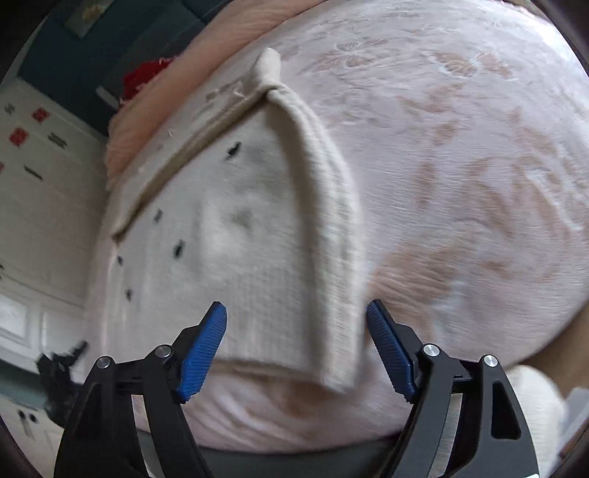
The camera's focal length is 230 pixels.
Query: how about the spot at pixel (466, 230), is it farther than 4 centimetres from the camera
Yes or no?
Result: Yes
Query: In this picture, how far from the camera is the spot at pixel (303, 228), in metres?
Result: 0.145 metres
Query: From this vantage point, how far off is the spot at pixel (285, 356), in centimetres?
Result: 11.6 centimetres
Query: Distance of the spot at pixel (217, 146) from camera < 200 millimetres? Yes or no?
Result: No
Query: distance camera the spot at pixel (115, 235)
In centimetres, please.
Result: 41.6 centimetres
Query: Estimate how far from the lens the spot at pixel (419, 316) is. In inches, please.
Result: 3.9 inches
